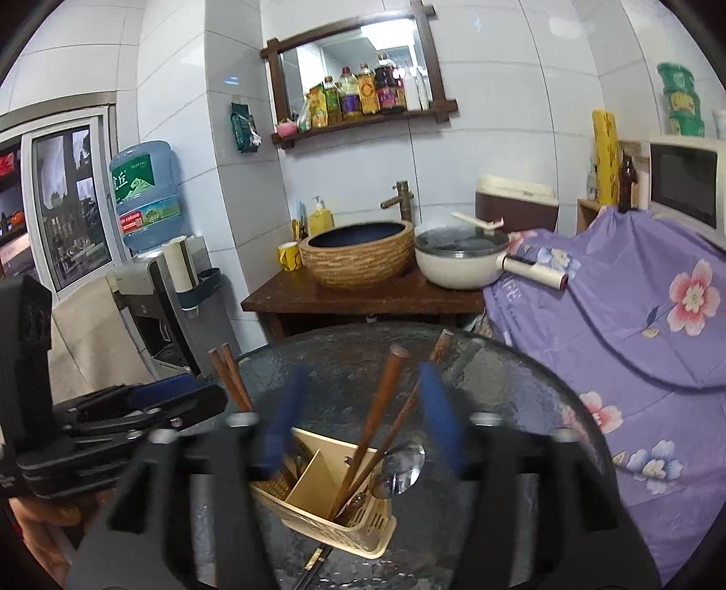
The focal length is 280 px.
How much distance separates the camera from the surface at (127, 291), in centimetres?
78.2 centimetres

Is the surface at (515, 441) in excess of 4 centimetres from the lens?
yes

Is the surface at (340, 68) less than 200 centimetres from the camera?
yes

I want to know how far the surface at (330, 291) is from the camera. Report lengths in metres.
0.884 metres

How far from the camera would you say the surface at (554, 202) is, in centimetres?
72.8 centimetres

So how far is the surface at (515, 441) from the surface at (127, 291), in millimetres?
1183 millimetres

